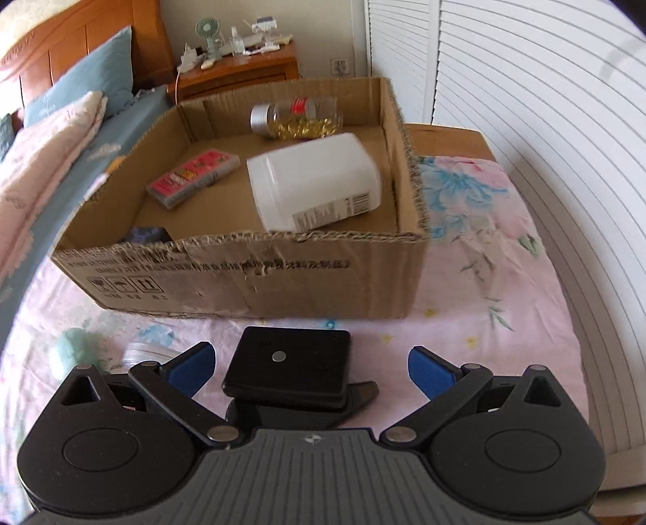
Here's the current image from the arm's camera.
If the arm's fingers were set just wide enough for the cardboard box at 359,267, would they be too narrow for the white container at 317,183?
no

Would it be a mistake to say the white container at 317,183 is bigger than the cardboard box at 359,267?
yes

